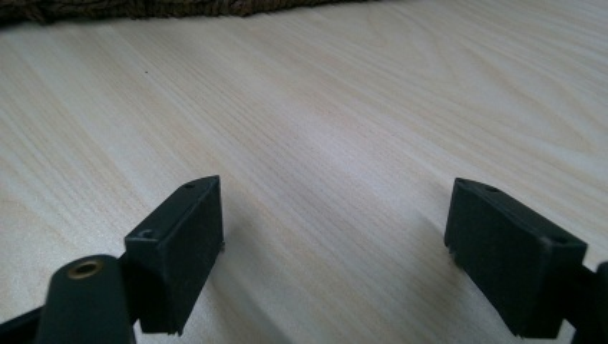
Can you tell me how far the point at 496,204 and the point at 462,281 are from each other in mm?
37

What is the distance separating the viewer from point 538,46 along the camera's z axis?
152 mm

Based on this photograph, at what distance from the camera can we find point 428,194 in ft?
0.37

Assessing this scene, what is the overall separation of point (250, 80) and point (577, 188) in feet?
0.44

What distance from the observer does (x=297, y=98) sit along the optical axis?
0.14m

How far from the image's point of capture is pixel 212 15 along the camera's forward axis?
0.536 feet

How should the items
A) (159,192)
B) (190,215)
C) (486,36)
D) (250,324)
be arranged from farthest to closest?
1. (486,36)
2. (159,192)
3. (250,324)
4. (190,215)

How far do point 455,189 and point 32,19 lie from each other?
0.21 meters

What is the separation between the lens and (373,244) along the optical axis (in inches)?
4.04

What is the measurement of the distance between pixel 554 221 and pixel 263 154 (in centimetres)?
10.6

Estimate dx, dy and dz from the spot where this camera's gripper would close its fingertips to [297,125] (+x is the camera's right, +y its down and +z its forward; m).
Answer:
(-0.011, -0.026, 0.015)

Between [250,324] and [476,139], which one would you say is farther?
[476,139]

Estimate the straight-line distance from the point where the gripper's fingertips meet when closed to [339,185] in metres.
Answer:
0.005

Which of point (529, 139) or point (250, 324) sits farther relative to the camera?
point (529, 139)

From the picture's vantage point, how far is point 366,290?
0.10 meters

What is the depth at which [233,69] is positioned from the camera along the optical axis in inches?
5.68

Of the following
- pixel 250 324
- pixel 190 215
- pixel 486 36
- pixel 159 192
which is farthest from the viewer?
pixel 486 36

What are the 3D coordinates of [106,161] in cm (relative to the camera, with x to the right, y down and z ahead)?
(-7.5, -0.4, 11.9)

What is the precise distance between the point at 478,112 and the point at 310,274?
9.7 centimetres

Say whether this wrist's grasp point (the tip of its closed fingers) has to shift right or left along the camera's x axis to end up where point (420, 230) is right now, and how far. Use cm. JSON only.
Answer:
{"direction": "right", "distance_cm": 3.1}

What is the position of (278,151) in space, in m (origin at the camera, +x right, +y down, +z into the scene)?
(-0.010, -0.008, 0.121)

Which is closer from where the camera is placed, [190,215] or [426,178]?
[190,215]

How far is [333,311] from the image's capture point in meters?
0.09

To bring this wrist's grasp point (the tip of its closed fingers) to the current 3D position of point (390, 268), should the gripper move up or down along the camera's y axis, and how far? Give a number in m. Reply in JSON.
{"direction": "down", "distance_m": 0.024}

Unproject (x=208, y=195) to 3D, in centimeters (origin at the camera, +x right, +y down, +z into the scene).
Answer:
(-2.3, 0.6, 7.6)

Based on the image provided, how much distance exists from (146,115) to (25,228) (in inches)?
2.27

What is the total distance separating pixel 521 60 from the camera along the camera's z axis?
0.15 m
